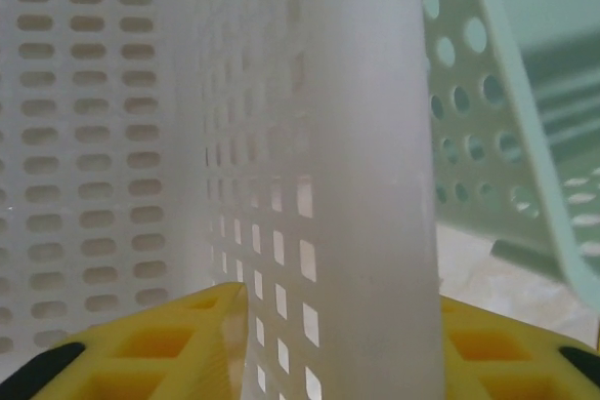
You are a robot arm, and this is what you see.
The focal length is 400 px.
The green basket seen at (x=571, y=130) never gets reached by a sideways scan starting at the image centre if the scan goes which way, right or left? left
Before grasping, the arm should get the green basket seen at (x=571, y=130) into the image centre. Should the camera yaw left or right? right
